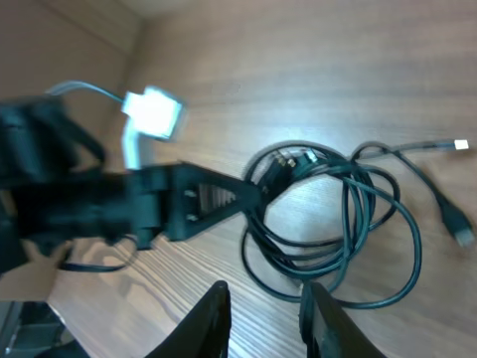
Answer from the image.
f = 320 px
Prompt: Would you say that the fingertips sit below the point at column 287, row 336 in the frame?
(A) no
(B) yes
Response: A

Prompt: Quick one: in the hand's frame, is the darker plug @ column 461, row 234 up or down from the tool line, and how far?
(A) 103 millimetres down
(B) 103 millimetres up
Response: A

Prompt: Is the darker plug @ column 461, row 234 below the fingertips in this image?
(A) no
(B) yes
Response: A

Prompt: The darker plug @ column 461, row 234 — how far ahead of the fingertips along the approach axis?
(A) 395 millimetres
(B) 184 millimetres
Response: B

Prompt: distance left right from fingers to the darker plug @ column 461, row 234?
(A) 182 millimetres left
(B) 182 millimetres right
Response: B

